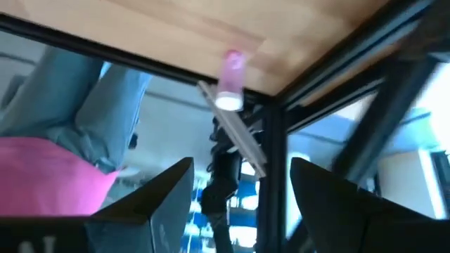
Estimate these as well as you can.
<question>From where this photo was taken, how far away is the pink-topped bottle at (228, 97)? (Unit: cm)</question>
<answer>22.6</answer>
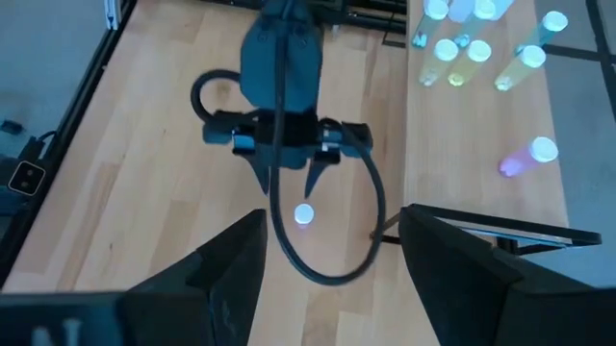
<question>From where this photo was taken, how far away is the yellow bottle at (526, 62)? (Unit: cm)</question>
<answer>36.4</answer>
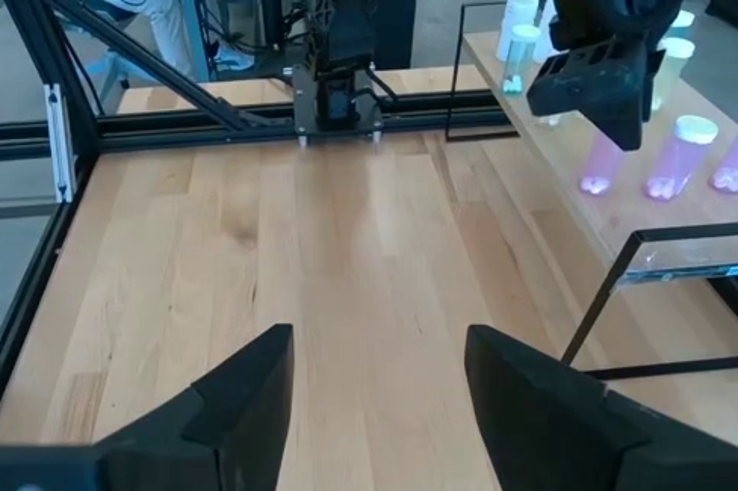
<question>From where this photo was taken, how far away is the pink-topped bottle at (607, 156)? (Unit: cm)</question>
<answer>36.8</answer>
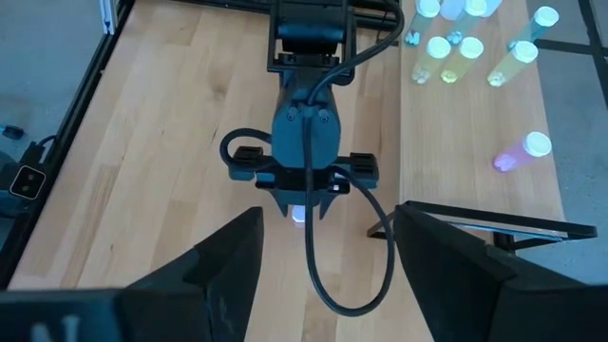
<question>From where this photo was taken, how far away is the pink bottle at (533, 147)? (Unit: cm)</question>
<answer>31.6</answer>
